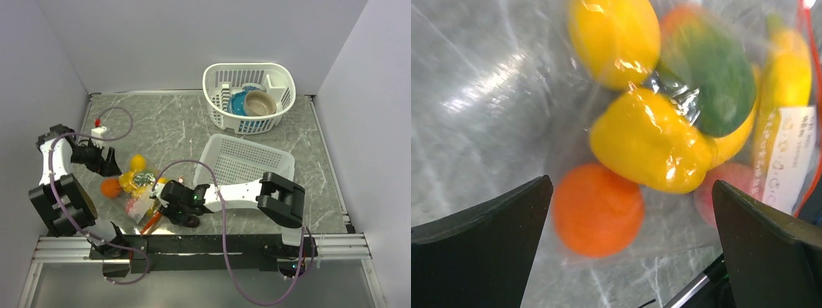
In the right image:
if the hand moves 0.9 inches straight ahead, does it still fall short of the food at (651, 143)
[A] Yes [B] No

[A]

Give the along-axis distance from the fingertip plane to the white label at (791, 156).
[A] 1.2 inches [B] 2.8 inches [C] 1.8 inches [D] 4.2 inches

[B]

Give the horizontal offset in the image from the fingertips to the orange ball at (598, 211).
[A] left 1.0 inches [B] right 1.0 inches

[A]

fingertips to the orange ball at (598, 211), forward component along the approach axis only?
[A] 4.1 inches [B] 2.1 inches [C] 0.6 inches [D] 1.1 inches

[C]

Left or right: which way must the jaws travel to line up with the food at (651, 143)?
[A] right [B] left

[A]

